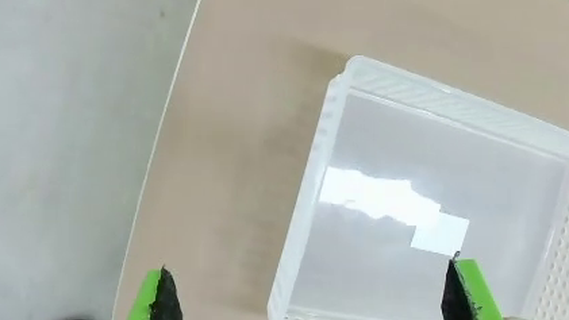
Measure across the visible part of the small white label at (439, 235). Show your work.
Actual size ~ 3.4 cm
Endpoints: (435, 252), (445, 214)
Size in the image = sqrt((445 - 435)**2 + (252 - 214)**2) = 39 px
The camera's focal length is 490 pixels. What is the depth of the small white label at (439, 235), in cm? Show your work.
Distance from the camera = focal length * actual size / size in the image = 490 * 3.4 / 39 = 42.7 cm
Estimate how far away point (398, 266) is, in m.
0.403
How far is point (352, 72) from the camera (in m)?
0.304
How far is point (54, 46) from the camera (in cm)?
110.8
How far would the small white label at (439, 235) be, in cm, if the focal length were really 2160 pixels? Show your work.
Distance from the camera = focal length * actual size / size in the image = 2160 * 3.4 / 39 = 188.3 cm
